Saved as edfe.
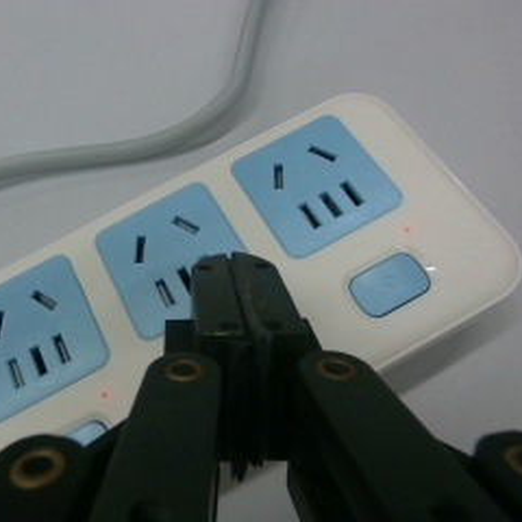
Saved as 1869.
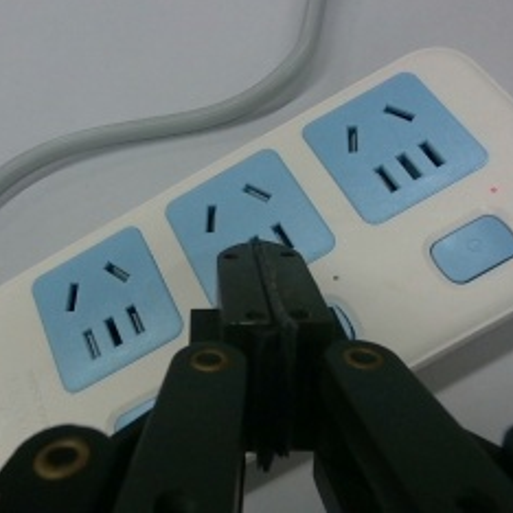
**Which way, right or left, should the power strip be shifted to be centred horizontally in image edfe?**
Right.

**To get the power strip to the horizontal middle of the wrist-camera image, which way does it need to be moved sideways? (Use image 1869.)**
Left.

